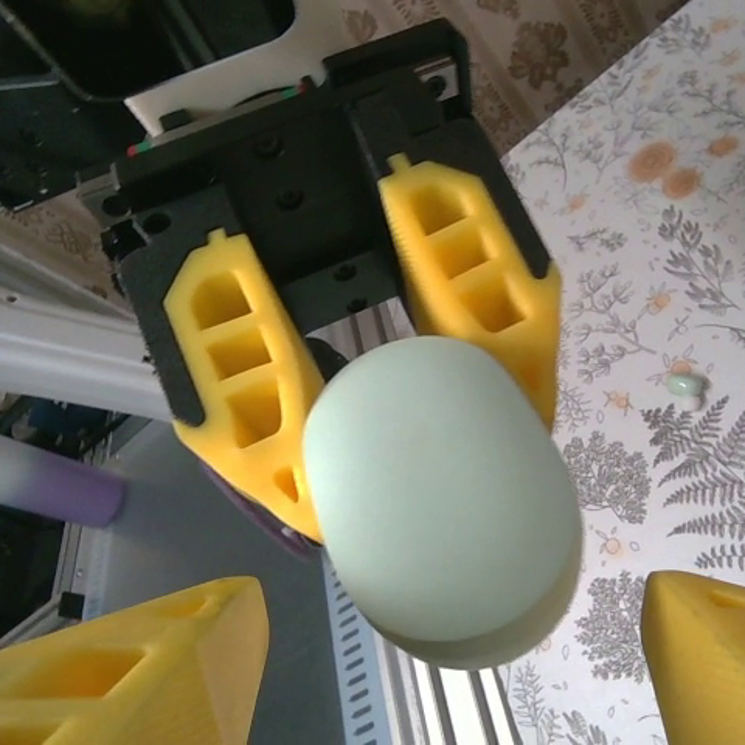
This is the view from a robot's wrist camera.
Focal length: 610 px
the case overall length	2 inches
